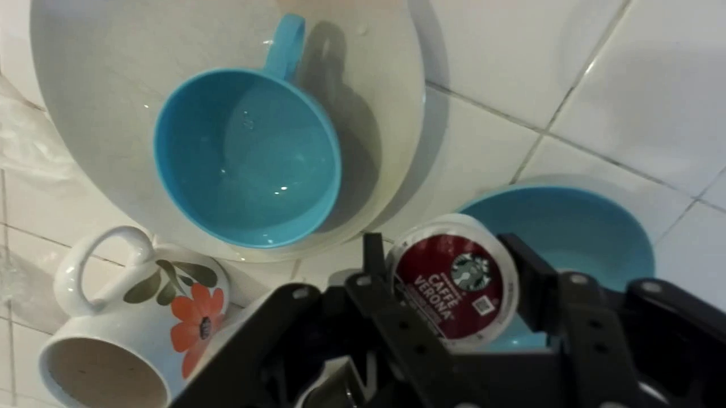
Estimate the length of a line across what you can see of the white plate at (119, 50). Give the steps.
Real span ≈ 21.6 cm
Edge pixels: (59, 131), (420, 131)
Span in pixels = 420 - 59 = 361 px
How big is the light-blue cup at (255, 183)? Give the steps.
Real span ≈ 10.0 cm
Edge pixels: (223, 68), (273, 247)
Span in pixels = √((273 - 223)² + (247 - 68)²) = 186 px
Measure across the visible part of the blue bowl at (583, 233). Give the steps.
Real span ≈ 11.0 cm
Edge pixels: (481, 197), (653, 259)
Span in pixels = √((653 - 481)² + (259 - 197)²) = 183 px
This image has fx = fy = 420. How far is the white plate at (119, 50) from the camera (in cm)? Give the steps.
Distance from the camera = focal length × real span / span in pixels = 420 × 21.6 / 361 = 25.1 cm
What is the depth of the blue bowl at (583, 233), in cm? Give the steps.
Distance from the camera = focal length × real span / span in pixels = 420 × 11.0 / 183 = 25.2 cm
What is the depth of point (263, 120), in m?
0.258
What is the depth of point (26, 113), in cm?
27.4
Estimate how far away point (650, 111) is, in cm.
24.0
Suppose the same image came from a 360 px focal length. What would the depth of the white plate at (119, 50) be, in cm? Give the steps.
Distance from the camera = focal length × real span / span in pixels = 360 × 21.6 / 361 = 21.5 cm
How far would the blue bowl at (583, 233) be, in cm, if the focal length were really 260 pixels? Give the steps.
Distance from the camera = focal length × real span / span in pixels = 260 × 11.0 / 183 = 15.6 cm
